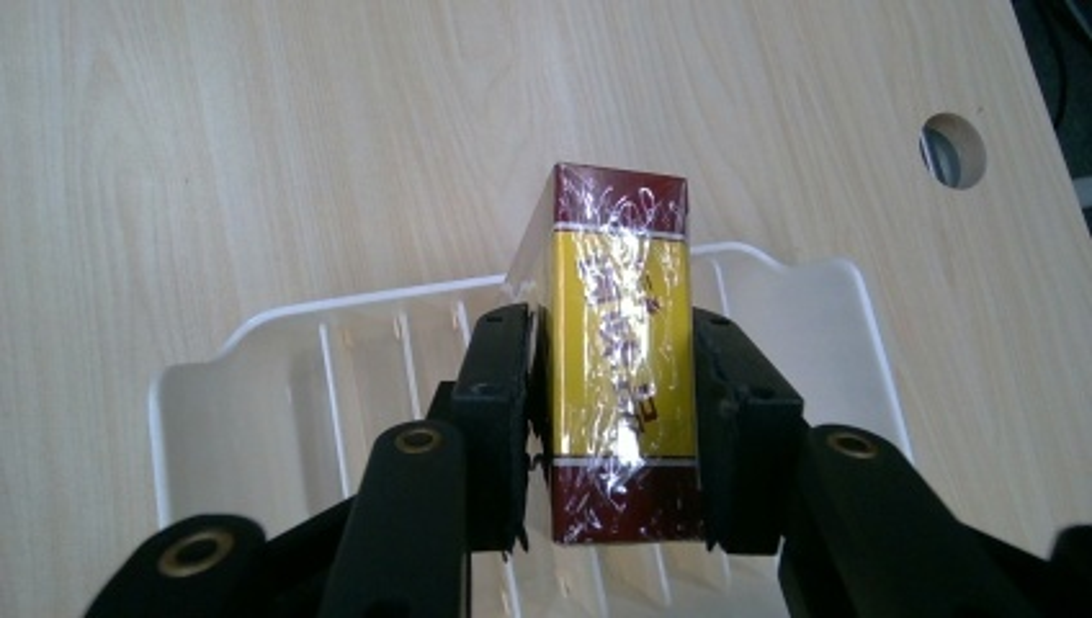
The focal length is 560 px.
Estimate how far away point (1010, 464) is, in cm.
31.5
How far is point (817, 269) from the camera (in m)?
0.224
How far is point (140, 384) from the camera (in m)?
0.233
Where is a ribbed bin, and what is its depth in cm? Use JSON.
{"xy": [258, 387], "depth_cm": 24.2}
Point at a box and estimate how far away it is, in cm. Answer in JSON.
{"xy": [621, 354], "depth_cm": 8.7}
